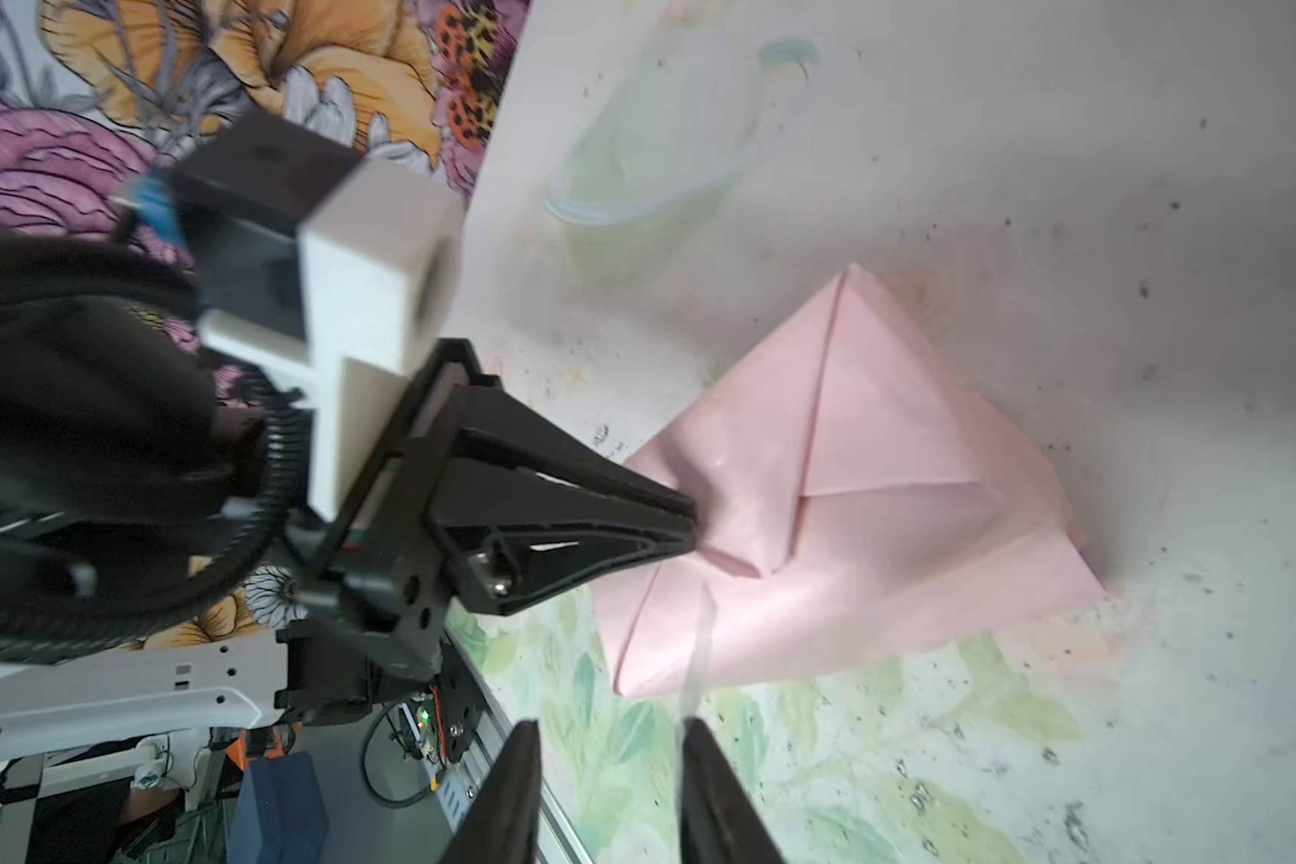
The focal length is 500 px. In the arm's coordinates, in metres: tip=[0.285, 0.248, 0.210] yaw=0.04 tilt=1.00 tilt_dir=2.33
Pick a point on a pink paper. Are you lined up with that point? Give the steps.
Pink paper: pixel (893, 534)
Where the gripper would land, going straight down: (889, 654)
Gap right in the image ≈ 0.035 m
Gap up in the image ≈ 0.039 m
Image right, in the arm's axes = (cos(yaw), sin(yaw)) = (cos(0.04), sin(0.04)) = (0.999, 0.040)
Image up, in the arm's axes = (-sin(yaw), cos(yaw)) = (-0.040, 0.999)
Move = gap right · image right + gap up · image up = 0.035 · (0.999, 0.040) + 0.039 · (-0.040, 0.999) = (0.033, 0.040) m
Goal = tip + move = (0.285, 0.248) + (0.033, 0.040) = (0.318, 0.288) m
Length of the move = √(0.033² + 0.040²) = 0.052 m
Lined up (within 0.02 m)? 0.052 ≥ 0.02, so no
